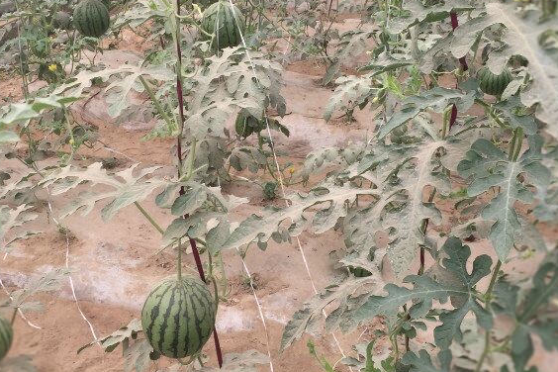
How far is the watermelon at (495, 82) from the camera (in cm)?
314.3
